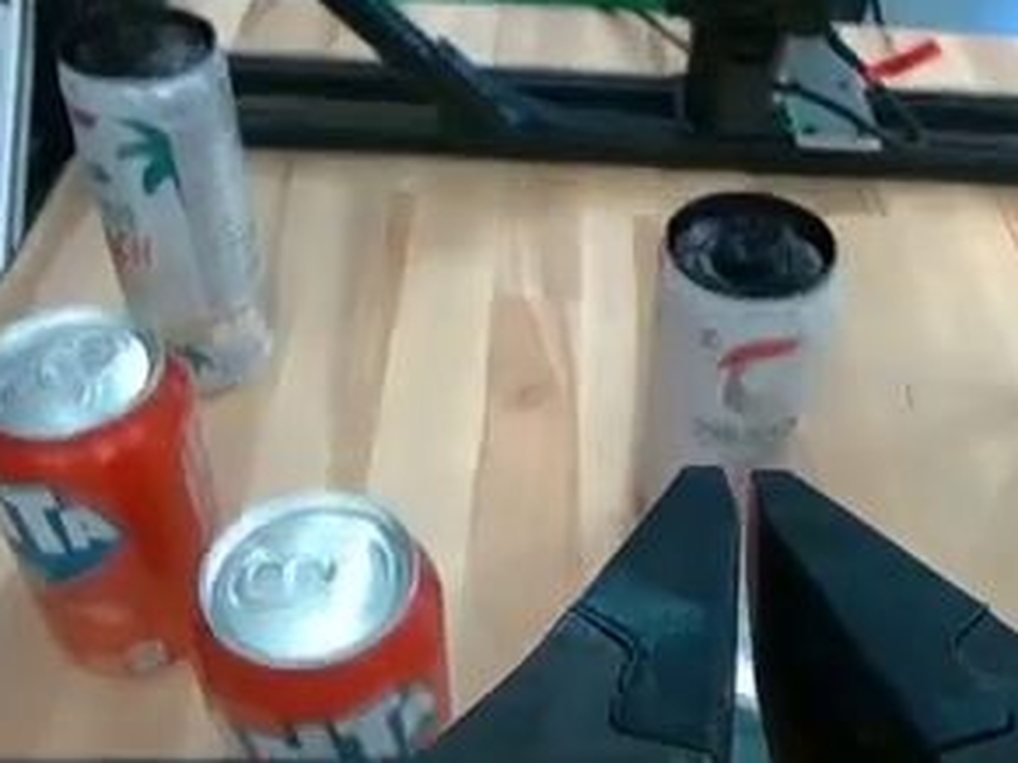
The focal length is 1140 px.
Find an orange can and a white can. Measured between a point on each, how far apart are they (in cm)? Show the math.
Orange can: pixel (323, 659), depth ~ 27.1 cm
White can: pixel (145, 61), depth ~ 40.3 cm
Difference across the image ~ 20.2 cm
Depth difference = 40.3 - 27.1 = 13.2 cm
Total distance = sqrt(difference across the image**2 + depth difference**2) = sqrt(20.2**2 + 13.2**2) = 24.1 cm
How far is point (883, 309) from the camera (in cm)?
57.6
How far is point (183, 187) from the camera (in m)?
0.420
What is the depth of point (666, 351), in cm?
36.1
